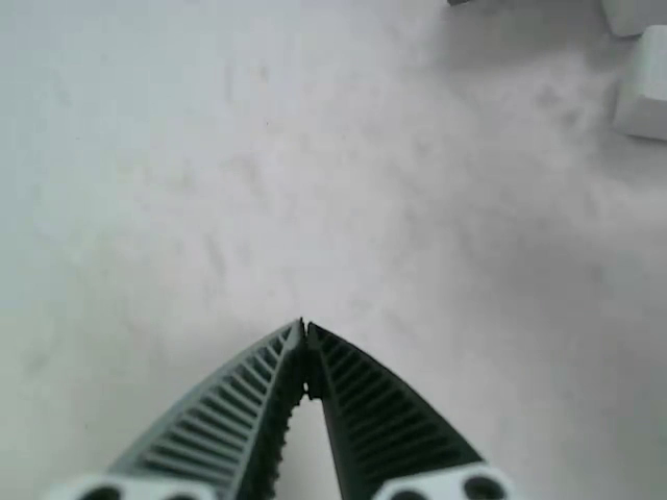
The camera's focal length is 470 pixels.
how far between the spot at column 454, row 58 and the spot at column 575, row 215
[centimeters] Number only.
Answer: 7.5
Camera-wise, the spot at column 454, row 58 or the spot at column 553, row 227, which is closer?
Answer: spot at column 553, row 227
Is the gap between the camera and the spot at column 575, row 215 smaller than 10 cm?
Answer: no
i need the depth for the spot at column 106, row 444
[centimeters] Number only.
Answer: 16.2
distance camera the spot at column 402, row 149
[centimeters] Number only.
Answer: 17.2
